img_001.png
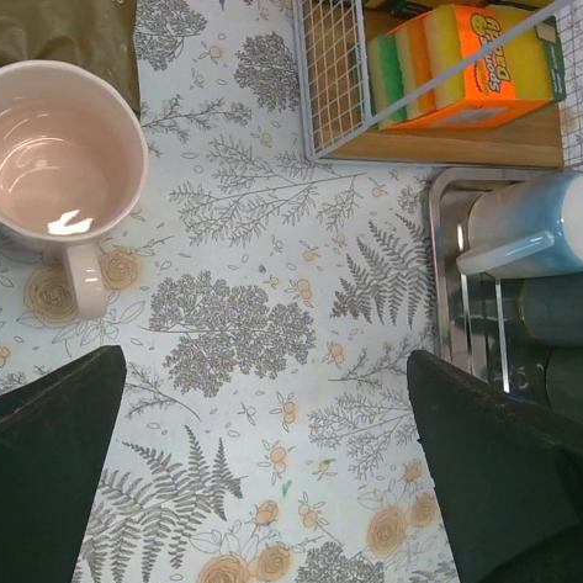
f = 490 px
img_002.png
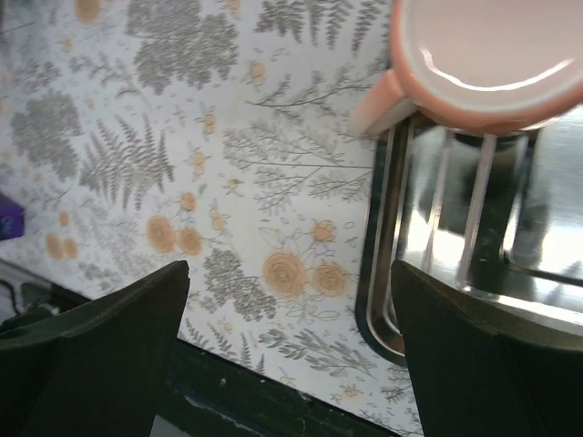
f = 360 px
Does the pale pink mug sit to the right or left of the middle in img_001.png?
left
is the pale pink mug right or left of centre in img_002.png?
right
